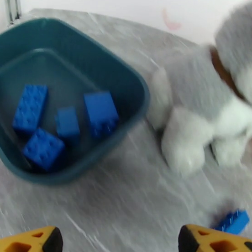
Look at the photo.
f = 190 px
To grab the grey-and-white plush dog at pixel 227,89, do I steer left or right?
Confirmed: right.
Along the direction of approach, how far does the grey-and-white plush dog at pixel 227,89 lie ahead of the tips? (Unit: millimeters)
90 millimeters along the approach axis.
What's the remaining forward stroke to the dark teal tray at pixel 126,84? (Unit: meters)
Close to 0.162 meters.
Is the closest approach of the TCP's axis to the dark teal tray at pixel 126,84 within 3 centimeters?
no
